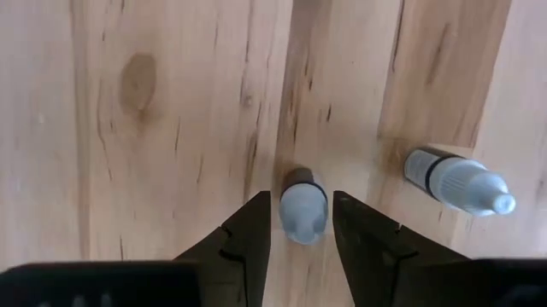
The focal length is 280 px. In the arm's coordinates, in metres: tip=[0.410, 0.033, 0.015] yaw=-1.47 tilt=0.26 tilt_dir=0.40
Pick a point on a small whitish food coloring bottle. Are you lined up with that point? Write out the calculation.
Small whitish food coloring bottle: at (302, 205)
Spot straight below the gripper: (302, 201)
Offset right in the picture ≈ 0.000 m
Offset up in the picture ≈ 0.003 m
Picture right, in the arm's axes = (cos(yaw), sin(yaw)) = (cos(-1.47), sin(-1.47)) = (0.101, -0.995)
Picture up, in the arm's axes = (-sin(yaw), cos(yaw)) = (0.995, 0.101)
Move = offset right * picture right + offset up * picture up = 0.000 * (0.101, -0.995) + 0.003 * (0.995, 0.101) = (0.003, 0.000) m
Target = tip + move = (0.410, 0.033) + (0.003, 0.000) = (0.413, 0.033) m
Length of the move = sqrt(0.003^2 + 0.000^2) = 0.003 m
Lined up (within 0.02 m)? 0.003 < 0.02, so yes
